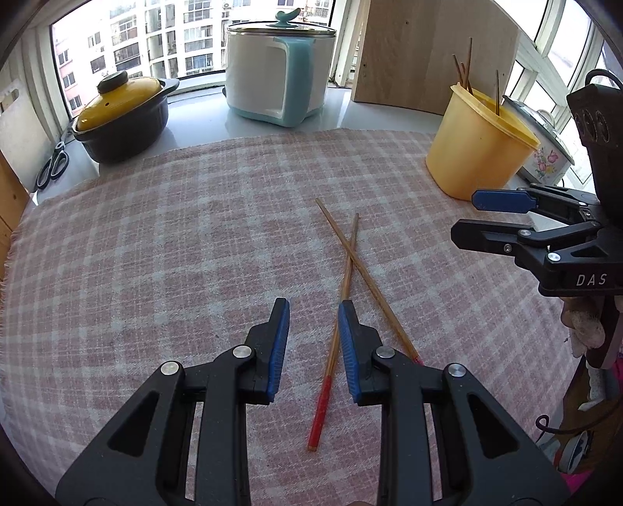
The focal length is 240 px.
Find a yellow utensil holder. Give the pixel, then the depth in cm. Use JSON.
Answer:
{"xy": [477, 144], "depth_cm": 21.7}

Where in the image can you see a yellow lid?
(126, 95)

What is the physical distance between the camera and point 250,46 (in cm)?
22.3

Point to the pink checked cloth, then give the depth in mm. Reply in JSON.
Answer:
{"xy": [175, 241], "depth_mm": 200}

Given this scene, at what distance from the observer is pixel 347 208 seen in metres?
0.252

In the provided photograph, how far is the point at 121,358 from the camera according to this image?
134mm

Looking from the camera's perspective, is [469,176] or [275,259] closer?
[275,259]

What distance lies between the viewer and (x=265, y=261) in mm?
205

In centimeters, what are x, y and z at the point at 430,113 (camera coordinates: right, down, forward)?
(29.5, -33.3, 48.3)

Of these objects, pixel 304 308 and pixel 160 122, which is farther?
pixel 160 122

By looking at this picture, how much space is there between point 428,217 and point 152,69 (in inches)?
23.37

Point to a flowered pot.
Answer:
[545,156]

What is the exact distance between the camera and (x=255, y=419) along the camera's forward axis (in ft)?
0.445

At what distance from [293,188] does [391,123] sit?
277mm

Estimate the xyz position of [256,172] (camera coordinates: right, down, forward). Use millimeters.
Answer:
(-64, -84, 262)

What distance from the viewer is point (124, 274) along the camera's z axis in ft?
0.567

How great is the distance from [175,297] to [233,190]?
128mm

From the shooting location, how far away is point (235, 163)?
0.267m

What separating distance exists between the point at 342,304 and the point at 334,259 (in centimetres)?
10.3

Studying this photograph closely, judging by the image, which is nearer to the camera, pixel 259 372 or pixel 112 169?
pixel 259 372

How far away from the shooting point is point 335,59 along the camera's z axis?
415 millimetres
